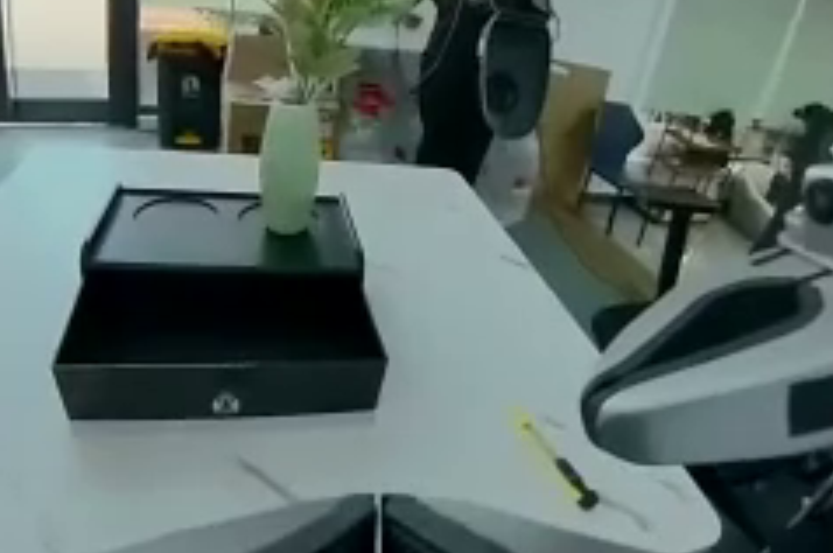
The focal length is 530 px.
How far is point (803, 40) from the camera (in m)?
3.679
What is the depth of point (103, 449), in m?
0.339
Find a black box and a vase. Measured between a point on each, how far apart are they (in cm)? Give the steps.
Black box: pixel (197, 316), depth ~ 45.1 cm
Vase: pixel (292, 124), depth ~ 45.5 cm
Difference in the image plane ~ 19.0 cm
Depth difference = 45.5 - 45.1 = 0.4 cm
Distance = sqrt(difference in the image plane**2 + depth difference**2) = sqrt(19.0**2 + 0.4**2) = 19.0 cm
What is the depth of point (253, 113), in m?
2.200
